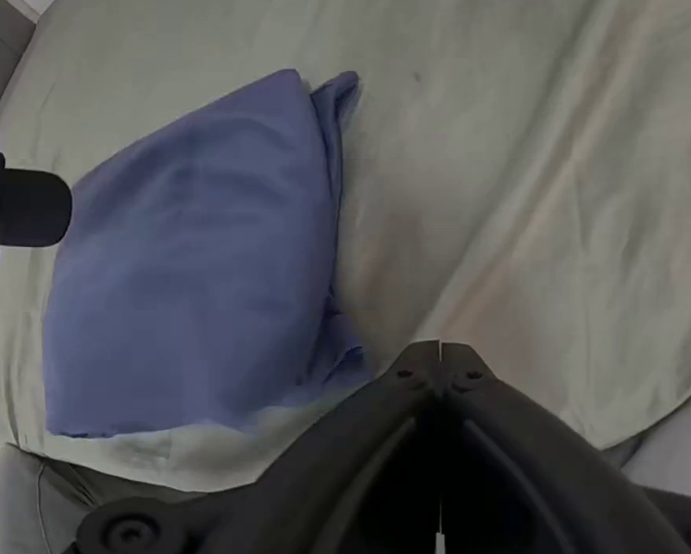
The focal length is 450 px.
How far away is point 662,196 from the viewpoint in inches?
5.65

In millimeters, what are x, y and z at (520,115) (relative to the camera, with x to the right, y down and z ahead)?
(79, -72, 183)

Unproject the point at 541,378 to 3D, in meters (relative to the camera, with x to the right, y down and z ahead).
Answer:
(0.071, 0.041, 0.158)

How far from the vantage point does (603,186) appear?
6.19 inches

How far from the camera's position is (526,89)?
0.603 ft

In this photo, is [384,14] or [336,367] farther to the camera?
[384,14]

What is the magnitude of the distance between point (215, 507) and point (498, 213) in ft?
0.51

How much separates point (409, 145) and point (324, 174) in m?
0.04

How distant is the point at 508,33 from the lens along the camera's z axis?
0.642 ft

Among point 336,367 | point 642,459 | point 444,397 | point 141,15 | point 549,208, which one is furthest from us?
point 141,15

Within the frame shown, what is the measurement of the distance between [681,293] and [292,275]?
0.519 feet

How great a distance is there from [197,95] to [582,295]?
305 millimetres

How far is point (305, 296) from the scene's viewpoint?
19.6cm

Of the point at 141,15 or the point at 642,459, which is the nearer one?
the point at 642,459

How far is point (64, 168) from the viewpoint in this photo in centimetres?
43.6

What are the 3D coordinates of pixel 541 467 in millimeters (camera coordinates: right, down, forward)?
(28, 31, 62)

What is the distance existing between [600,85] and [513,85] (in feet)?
0.14

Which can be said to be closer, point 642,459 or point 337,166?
point 642,459

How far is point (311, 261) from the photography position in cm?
19.9

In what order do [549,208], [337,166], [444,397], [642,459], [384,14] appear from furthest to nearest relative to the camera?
[384,14]
[337,166]
[549,208]
[642,459]
[444,397]

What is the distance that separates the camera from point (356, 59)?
246 mm

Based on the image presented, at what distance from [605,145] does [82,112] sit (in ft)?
1.76

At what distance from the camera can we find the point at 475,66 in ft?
0.66
